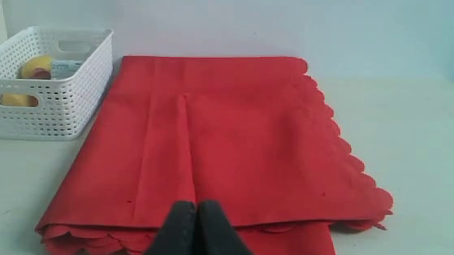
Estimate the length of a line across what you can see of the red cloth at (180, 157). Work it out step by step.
True size ≈ 32.1 cm
Opposite edges: (81, 149), (361, 172)
Apparent size = √((361 - 81)² + (172 - 149)²) = 281 px
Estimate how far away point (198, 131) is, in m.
0.515
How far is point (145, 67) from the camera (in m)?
0.662
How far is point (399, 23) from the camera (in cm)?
64.1
